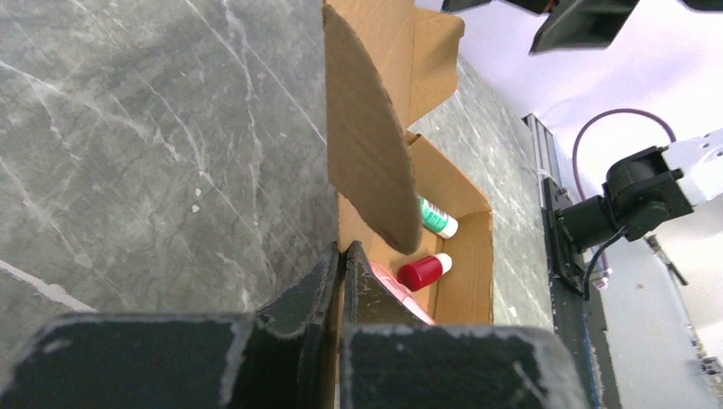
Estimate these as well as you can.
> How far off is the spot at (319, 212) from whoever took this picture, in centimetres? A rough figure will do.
Looks like 26cm.
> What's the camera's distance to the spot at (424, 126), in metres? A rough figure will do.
It's 0.42m away.
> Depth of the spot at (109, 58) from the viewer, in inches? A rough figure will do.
It's 8in away.
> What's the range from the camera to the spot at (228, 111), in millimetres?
Maybe 250mm.
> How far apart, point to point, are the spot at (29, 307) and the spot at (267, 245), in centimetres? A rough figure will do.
Straight line: 11cm.
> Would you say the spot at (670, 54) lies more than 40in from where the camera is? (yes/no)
no
